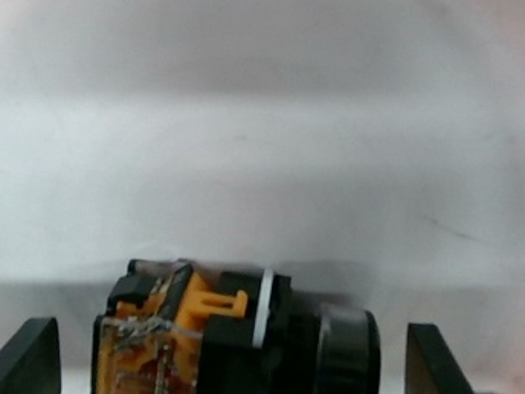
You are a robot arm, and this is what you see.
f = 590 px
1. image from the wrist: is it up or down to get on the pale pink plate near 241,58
Nudge it up.
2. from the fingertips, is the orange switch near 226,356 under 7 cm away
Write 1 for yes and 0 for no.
1
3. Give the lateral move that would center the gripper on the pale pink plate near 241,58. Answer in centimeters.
About 0.2 cm to the right.
